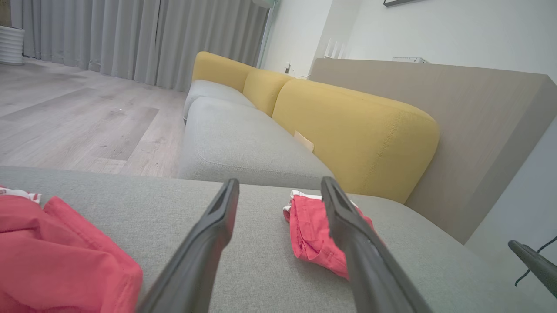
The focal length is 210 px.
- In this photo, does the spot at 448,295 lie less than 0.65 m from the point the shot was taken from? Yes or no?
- Yes.
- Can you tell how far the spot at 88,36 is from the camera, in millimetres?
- 2696 mm.
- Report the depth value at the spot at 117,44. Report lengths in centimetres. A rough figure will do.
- 280 cm.
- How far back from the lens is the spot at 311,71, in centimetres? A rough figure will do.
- 190 cm.
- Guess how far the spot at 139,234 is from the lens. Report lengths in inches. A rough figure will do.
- 10 in.
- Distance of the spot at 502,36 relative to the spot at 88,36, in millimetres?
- 4155 mm.
